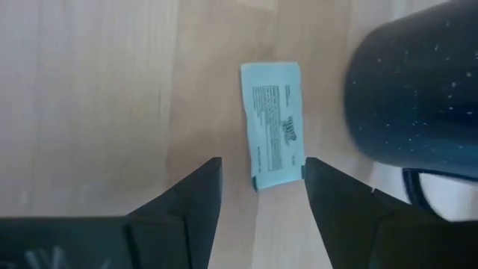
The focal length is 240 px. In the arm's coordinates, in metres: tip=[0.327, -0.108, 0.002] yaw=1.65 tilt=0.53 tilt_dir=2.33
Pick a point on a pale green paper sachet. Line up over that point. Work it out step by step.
Pale green paper sachet: pixel (274, 131)
Spot straight below the gripper: (247, 170)
Error right in the picture ≈ 0.015 m
Error up in the picture ≈ 0.019 m
Picture right, in the arm's axes = (cos(yaw), sin(yaw)) = (cos(1.65), sin(1.65)) = (-0.079, 0.997)
Picture up, in the arm's axes = (-sin(yaw), cos(yaw)) = (-0.997, -0.079)
Move = error right × picture right + error up × picture up = 0.015 × (-0.079, 0.997) + 0.019 × (-0.997, -0.079) = (-0.020, 0.013) m
Goal = tip + move = (0.327, -0.108) + (-0.020, 0.013) = (0.307, -0.095) m
Length of the move = √((-0.020)² + 0.013²) = 0.024 m
Lined up before moving (within 0.02 m)? 0.024 ≥ 0.02, so no
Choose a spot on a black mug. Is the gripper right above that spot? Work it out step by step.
Black mug: pixel (412, 104)
Spot straight below the gripper: (247, 170)
Error right in the picture ≈ 0.063 m
Error up in the picture ≈ 0.031 m
Picture right, in the arm's axes = (cos(yaw), sin(yaw)) = (cos(1.65), sin(1.65)) = (-0.079, 0.997)
Picture up, in the arm's axes = (-sin(yaw), cos(yaw)) = (-0.997, -0.079)
Move = error right × picture right + error up × picture up = 0.063 × (-0.079, 0.997) + 0.031 × (-0.997, -0.079) = (-0.036, 0.060) m
Goal = tip + move = (0.327, -0.108) + (-0.036, 0.060) = (0.291, -0.048) m
Length of the move = √((-0.036)² + 0.060²) = 0.070 m
Lined up (within 0.02 m)? 0.070 ≥ 0.02, so no
